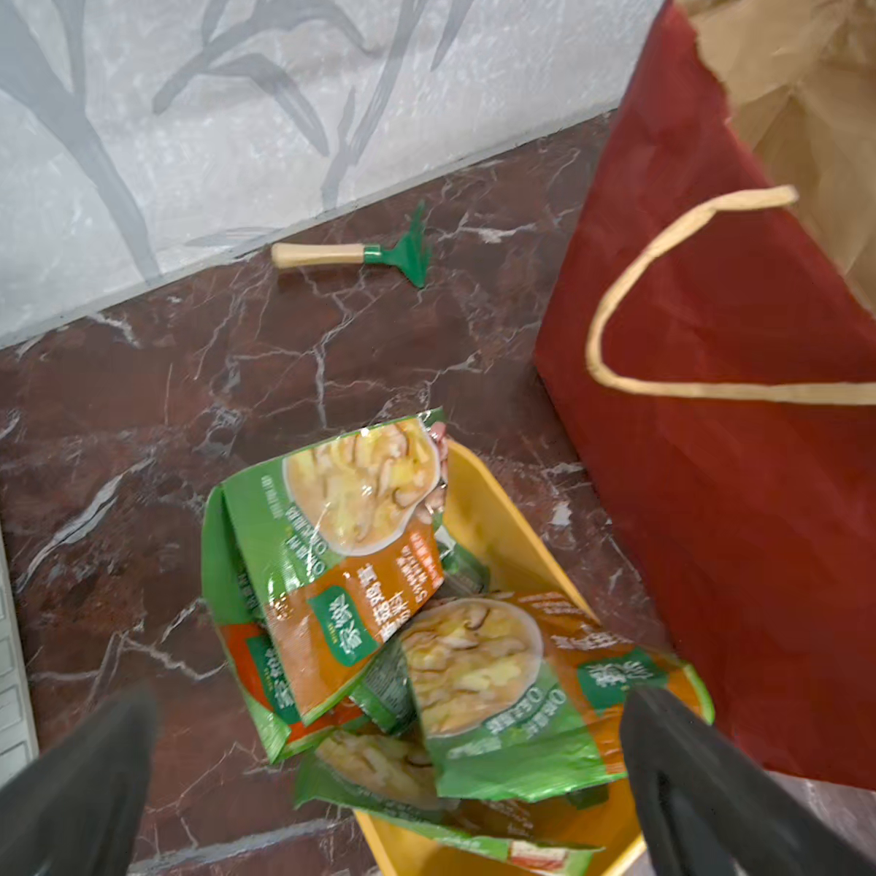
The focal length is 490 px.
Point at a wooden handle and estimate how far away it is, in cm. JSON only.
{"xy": [290, 253], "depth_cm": 46.9}
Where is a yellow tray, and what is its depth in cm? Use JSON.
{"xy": [485, 521], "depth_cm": 34.9}
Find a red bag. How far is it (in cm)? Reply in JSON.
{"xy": [869, 585], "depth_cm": 20.4}
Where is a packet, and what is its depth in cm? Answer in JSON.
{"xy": [333, 509], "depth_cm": 26.9}
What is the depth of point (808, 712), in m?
0.256
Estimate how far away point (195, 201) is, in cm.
47.3
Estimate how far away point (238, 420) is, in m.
0.415
